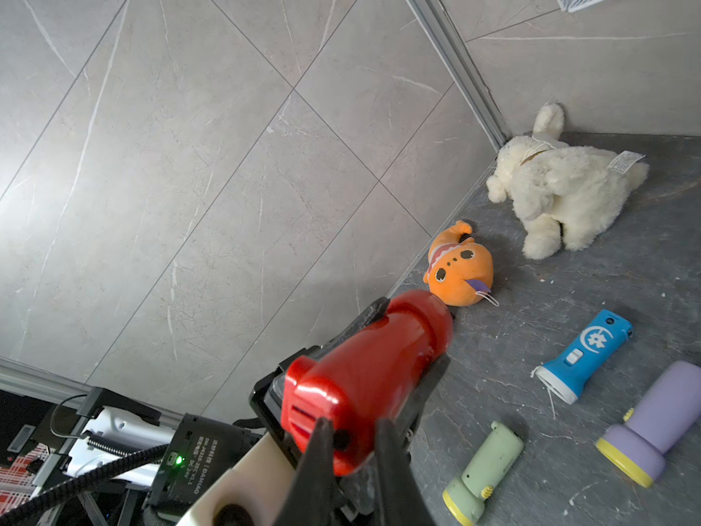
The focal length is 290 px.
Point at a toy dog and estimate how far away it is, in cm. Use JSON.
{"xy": [460, 271], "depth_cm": 49.3}
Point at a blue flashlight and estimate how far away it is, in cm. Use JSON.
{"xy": [565, 373], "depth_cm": 35.3}
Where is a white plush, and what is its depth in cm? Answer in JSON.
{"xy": [565, 189], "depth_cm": 41.3}
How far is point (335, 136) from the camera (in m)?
0.620
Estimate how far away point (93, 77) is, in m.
0.463
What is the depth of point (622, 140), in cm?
49.2
